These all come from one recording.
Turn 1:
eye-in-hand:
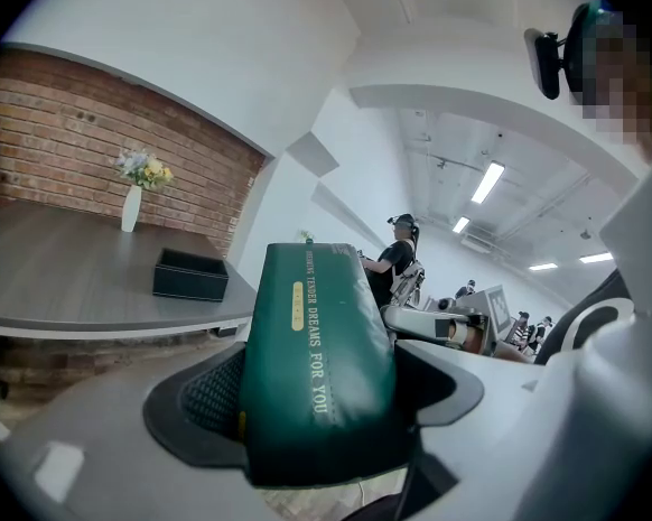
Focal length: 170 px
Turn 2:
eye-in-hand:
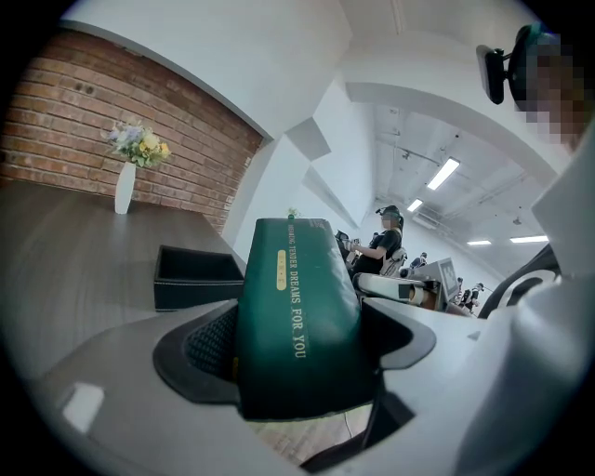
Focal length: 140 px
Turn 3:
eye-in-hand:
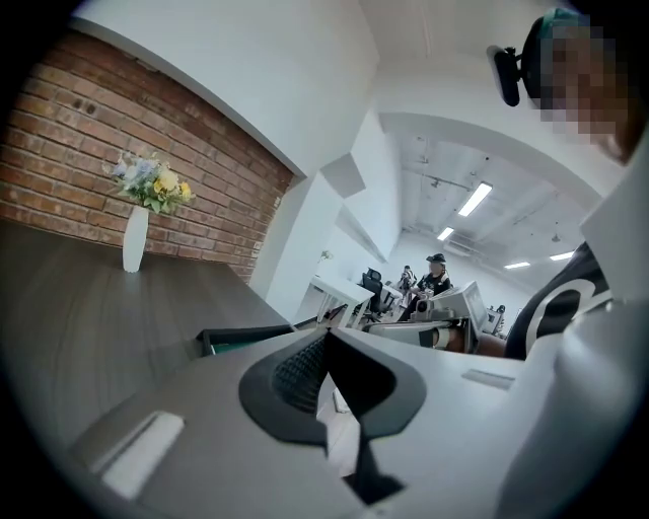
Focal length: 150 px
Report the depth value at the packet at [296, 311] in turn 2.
9.3 centimeters
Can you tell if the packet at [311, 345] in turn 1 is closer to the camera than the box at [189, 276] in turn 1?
Yes
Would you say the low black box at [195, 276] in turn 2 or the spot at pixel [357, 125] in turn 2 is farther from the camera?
The spot at pixel [357, 125] in turn 2
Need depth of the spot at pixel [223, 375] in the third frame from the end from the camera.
6.0 centimeters
